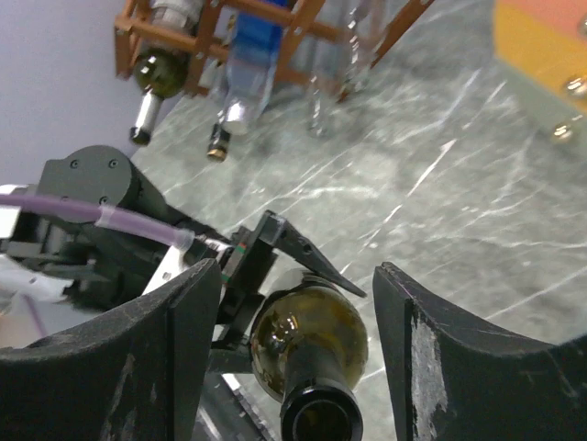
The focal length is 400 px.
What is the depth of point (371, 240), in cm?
52.5
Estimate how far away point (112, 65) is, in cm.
69.8
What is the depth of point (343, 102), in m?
0.622
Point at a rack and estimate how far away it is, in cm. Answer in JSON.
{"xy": [134, 29], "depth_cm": 53.2}
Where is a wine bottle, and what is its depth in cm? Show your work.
Location: (309, 333)
Edge pixels: (252, 355), (367, 355)
Span in pixels = 367 - 252 = 115 px
True span ~ 6.9 cm
Depth = focal length * true span / span in pixels = 400 * 6.9 / 115 = 24.0 cm
